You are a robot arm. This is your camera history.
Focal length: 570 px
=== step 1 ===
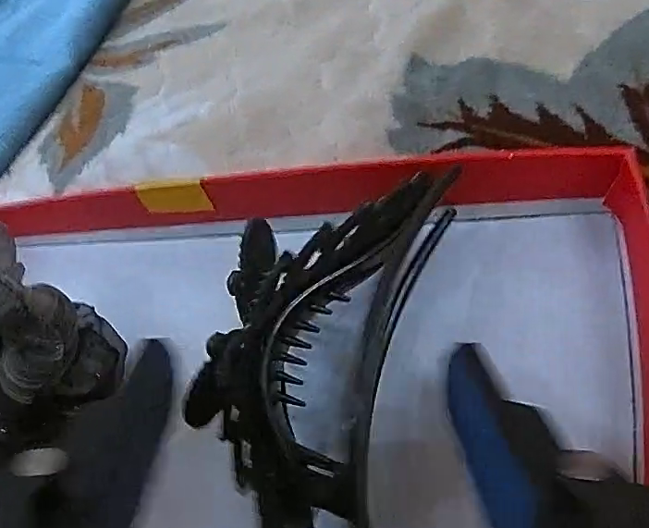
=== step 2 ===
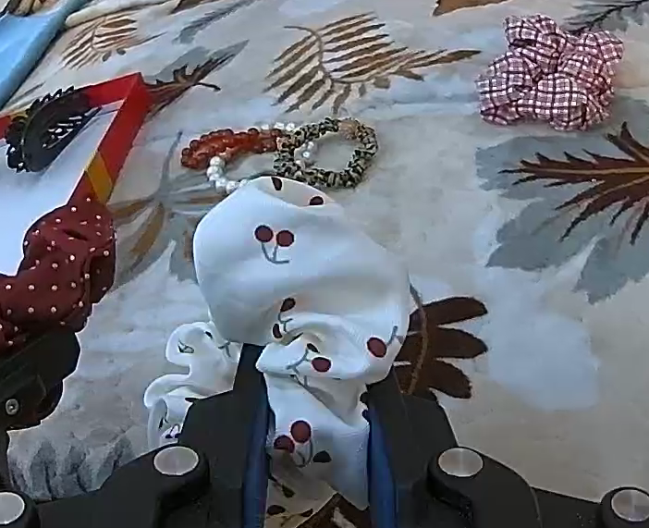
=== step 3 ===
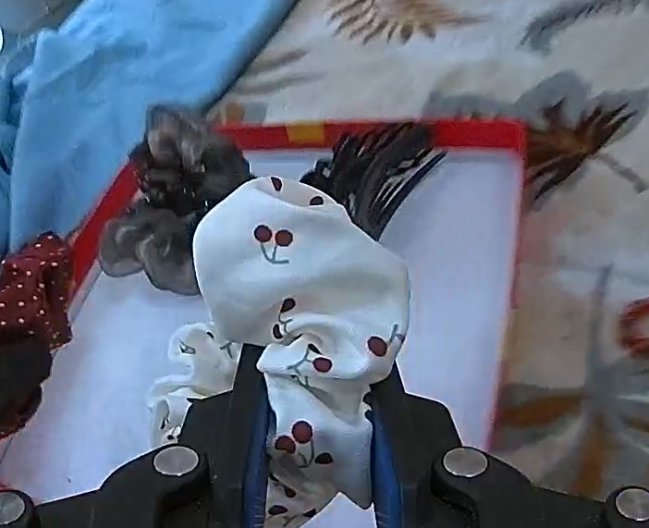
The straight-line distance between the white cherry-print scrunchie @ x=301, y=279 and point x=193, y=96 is 0.380 meters.
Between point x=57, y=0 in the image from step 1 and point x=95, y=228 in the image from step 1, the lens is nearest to point x=95, y=228 in the image from step 1.
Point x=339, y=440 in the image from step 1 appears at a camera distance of 0.146 meters.
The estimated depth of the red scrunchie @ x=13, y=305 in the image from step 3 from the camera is 0.200 meters.
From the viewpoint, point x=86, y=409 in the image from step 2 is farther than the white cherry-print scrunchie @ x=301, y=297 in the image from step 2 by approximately 0.131 meters.
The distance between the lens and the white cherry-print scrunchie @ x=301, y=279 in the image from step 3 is 0.113 meters.
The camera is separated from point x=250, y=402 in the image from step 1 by 0.116 meters.
